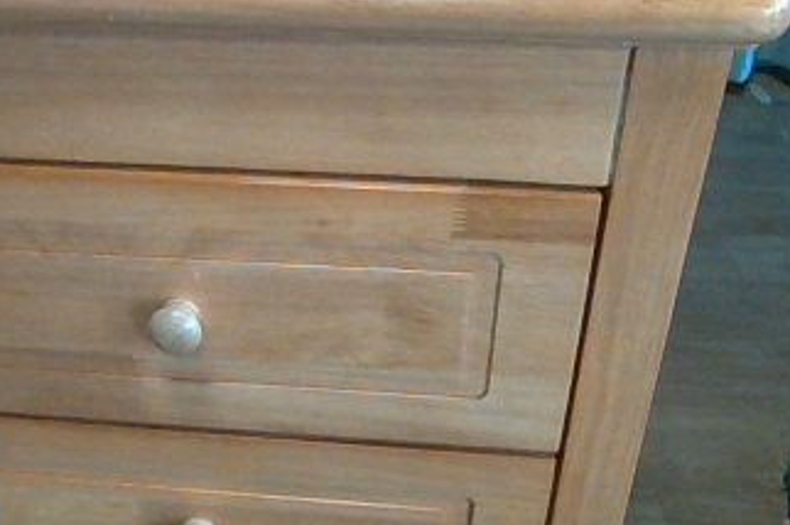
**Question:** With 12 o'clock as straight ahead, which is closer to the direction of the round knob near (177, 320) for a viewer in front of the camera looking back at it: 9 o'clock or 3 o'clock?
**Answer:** 3 o'clock.

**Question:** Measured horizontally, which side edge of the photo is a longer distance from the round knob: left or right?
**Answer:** Right.

